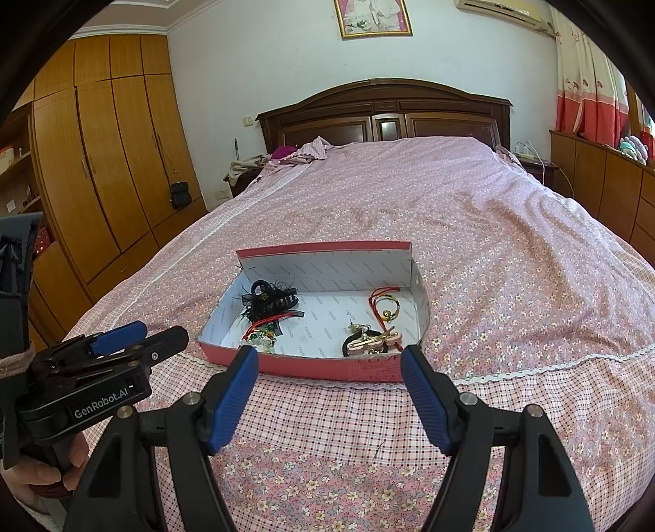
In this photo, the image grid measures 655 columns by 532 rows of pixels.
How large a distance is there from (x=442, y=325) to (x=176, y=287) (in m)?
0.53

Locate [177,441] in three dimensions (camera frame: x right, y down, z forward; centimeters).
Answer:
(-4.4, 4.7, 5.3)

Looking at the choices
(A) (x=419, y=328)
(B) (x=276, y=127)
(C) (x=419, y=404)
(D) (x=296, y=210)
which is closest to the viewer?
(C) (x=419, y=404)

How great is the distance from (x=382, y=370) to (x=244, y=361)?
0.17 m

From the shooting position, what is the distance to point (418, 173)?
916 millimetres

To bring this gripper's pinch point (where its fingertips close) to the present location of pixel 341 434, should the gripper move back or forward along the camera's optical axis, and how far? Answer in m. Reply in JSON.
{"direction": "forward", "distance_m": 0.083}

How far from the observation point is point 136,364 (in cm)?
9.6

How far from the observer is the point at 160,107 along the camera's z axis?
58.62 inches

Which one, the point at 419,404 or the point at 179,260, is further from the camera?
the point at 179,260

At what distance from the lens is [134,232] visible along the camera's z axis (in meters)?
1.56

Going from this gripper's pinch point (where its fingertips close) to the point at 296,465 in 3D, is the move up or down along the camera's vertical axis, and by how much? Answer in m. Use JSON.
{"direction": "down", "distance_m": 0.134}

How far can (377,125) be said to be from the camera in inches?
61.79

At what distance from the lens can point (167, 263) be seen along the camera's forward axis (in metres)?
0.63

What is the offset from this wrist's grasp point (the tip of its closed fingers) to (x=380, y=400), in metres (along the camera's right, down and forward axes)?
(0.053, 0.084, 0.107)

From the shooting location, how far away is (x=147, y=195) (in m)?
1.63

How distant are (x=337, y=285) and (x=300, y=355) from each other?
0.14 m

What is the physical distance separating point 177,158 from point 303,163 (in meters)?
1.46

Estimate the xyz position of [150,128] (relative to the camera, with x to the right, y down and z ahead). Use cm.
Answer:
(-156.1, -136.6, 146.5)

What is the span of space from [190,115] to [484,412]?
279.6cm

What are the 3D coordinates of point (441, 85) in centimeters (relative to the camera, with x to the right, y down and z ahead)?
(85.4, -149.1, 130.2)

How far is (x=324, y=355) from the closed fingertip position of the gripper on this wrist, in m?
0.17

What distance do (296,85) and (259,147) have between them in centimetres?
65.2

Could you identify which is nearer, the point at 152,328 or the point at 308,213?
the point at 152,328

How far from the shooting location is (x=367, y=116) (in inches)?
61.57

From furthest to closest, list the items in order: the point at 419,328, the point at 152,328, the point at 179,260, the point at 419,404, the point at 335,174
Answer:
the point at 335,174, the point at 179,260, the point at 152,328, the point at 419,328, the point at 419,404

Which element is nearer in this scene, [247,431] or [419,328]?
[247,431]

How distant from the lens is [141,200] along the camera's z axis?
158.0 centimetres
